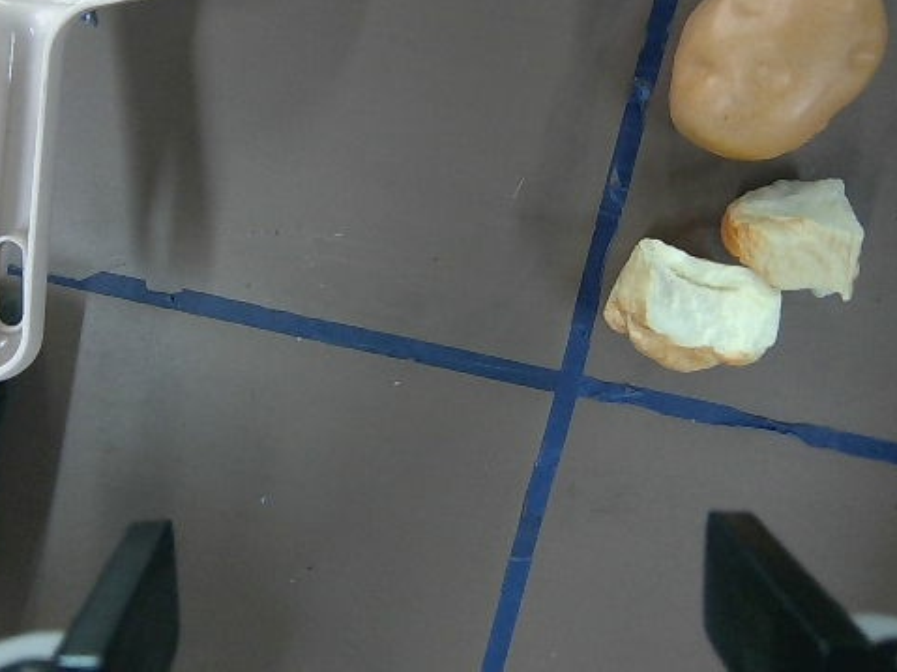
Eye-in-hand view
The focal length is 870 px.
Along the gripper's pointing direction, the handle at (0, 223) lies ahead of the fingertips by 135 mm.
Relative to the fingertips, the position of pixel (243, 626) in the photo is lower.
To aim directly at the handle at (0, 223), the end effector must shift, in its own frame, up.
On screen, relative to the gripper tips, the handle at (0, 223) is higher.
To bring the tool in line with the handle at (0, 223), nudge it left.
